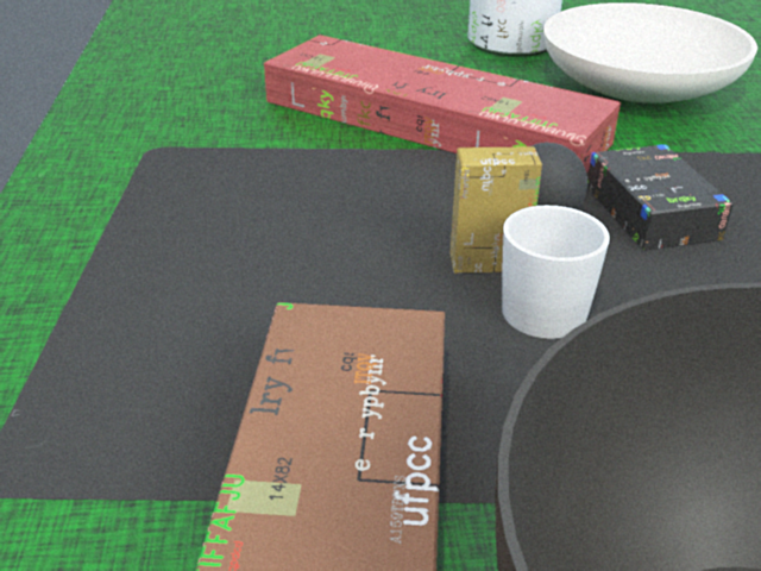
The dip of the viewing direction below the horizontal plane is 35 deg.
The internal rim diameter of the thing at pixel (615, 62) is 128 millimeters.
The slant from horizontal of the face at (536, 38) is 90 deg.
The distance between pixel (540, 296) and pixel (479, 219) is 52 millimeters.
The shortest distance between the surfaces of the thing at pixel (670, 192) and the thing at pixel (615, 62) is 69 millimeters.
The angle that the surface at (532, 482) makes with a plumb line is 17 deg.
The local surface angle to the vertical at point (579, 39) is 48 deg.
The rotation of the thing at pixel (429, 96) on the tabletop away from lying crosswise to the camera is 32 deg.
